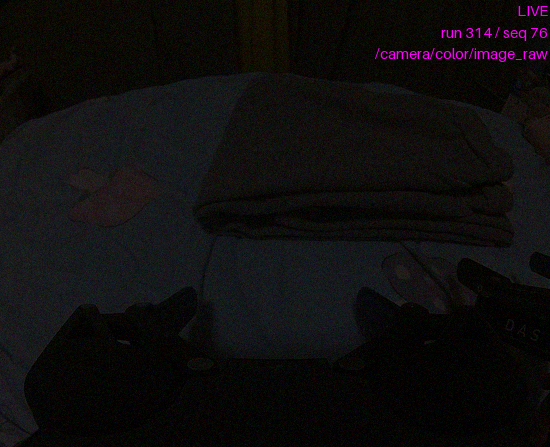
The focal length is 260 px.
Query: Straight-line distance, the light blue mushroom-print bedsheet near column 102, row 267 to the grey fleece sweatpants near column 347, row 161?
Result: 225 mm
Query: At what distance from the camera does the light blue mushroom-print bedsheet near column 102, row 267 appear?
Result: 188 mm
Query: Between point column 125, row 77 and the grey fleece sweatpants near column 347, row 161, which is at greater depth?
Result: point column 125, row 77
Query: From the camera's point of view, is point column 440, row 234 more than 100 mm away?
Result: yes
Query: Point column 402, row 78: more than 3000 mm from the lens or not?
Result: no
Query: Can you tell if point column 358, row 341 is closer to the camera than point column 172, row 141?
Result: yes
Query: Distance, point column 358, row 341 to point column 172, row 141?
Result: 316 mm
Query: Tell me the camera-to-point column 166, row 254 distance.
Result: 205 mm
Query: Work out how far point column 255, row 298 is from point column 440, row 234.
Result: 179 mm
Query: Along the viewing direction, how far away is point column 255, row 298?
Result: 183 mm
